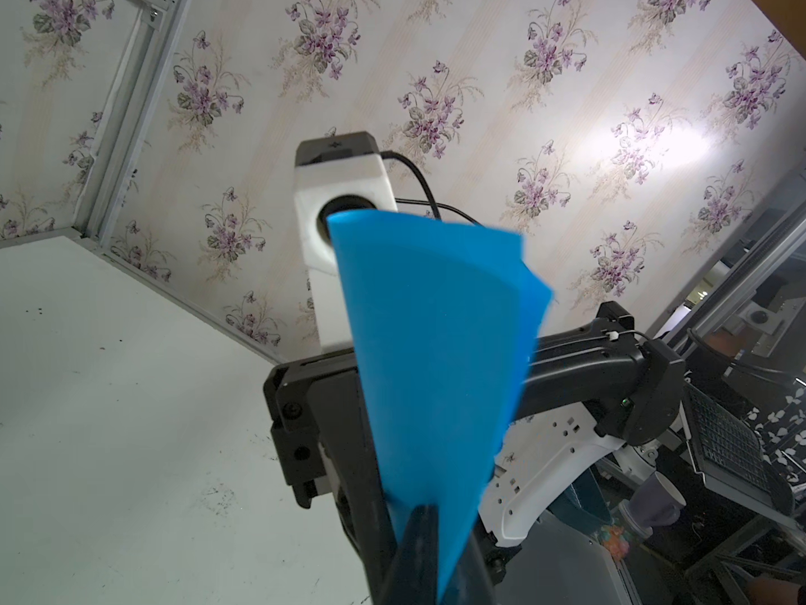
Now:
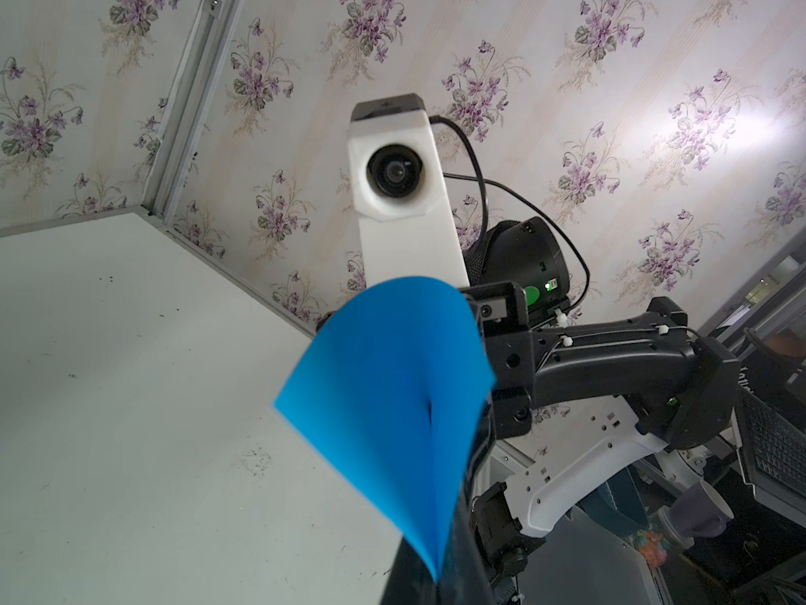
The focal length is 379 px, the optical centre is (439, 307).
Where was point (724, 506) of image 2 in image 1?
[677, 494]
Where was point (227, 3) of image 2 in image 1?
[168, 14]
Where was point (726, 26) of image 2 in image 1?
[657, 54]
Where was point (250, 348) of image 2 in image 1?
[205, 376]
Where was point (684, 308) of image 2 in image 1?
[631, 311]
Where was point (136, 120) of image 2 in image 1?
[66, 135]
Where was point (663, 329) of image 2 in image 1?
[613, 335]
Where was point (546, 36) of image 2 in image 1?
[497, 58]
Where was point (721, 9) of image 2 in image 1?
[652, 39]
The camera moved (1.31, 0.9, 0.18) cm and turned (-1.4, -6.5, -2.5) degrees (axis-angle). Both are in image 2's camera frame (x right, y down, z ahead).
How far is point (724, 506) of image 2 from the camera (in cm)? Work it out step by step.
Same point in image 1: (677, 494)
Lens distortion: small, but non-square pixels can throw off triangulation
Estimated depth ≈ 81.4 cm
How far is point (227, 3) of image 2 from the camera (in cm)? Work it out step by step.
Same point in image 1: (168, 14)
Lens distortion: small, but non-square pixels can throw off triangulation
Estimated depth ≈ 62.3 cm
